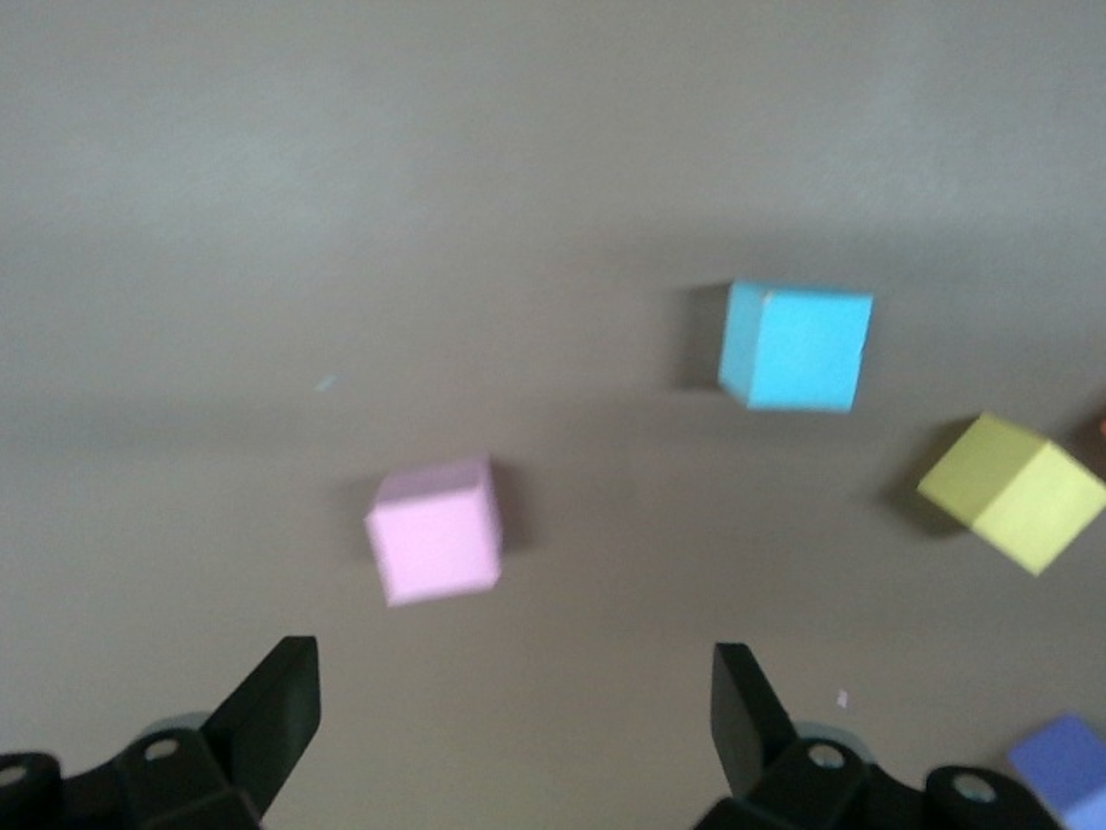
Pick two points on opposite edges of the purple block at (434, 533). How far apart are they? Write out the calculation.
Actual size ≈ 8.0 cm
Endpoints: (423, 468), (445, 596)
Apparent size = √((445 - 423)² + (596 - 468)²) = 130 px
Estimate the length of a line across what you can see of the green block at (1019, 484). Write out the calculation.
Actual size ≈ 6.7 cm
Endpoints: (982, 537), (1050, 441)
Apparent size = √((1050 - 982)² + (537 - 441)²) = 118 px
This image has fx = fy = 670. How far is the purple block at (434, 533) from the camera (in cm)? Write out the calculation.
Depth = focal length · actual size / apparent size = 670 · 8.0 / 130 = 41.2 cm
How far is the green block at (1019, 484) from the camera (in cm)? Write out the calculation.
Depth = focal length · actual size / apparent size = 670 · 6.7 / 118 = 38.0 cm
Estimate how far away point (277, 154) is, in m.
0.370
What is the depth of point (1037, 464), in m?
0.386
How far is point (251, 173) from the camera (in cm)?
37.3
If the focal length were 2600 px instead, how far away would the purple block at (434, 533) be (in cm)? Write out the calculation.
Depth = focal length · actual size / apparent size = 2600 · 8.0 / 130 = 160.0 cm
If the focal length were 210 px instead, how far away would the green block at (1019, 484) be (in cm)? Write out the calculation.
Depth = focal length · actual size / apparent size = 210 · 6.7 / 118 = 11.9 cm
